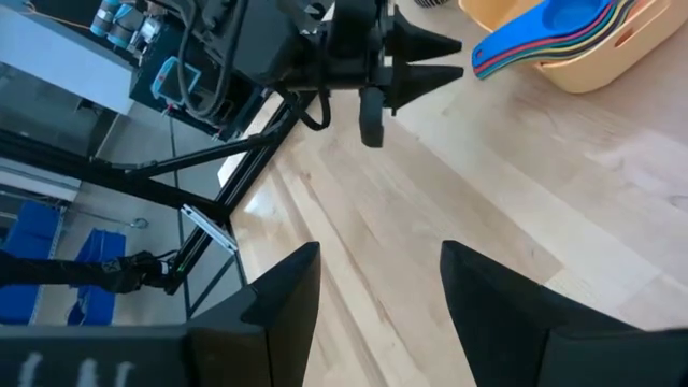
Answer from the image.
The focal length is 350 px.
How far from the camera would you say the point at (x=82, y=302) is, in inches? about 121.5 inches
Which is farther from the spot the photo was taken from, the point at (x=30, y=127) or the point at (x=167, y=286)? the point at (x=30, y=127)
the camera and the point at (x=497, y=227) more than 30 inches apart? no
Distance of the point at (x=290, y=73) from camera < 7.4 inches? no
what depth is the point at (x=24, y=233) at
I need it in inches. about 125.2 inches
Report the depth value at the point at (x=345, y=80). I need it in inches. about 13.8 inches
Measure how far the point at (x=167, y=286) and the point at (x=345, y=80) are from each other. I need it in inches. about 30.8 inches
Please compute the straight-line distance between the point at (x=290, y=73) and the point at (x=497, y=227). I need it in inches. about 10.8 inches
